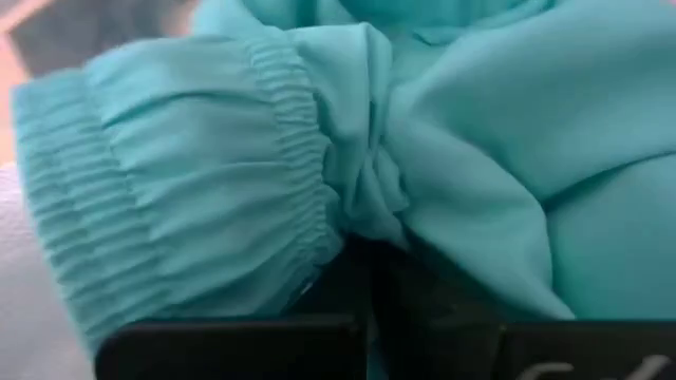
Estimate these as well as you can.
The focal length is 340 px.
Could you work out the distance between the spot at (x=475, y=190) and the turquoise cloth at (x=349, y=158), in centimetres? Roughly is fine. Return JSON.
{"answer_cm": 3}

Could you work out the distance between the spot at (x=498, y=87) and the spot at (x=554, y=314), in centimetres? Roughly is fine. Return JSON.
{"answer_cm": 6}

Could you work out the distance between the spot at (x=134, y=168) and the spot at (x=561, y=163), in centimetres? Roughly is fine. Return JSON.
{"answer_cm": 11}

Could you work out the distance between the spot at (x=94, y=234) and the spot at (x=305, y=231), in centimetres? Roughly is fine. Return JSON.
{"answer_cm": 4}

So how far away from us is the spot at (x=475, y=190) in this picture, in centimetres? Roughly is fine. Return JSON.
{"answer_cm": 9}

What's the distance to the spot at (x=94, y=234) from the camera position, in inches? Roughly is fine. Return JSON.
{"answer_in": 3}

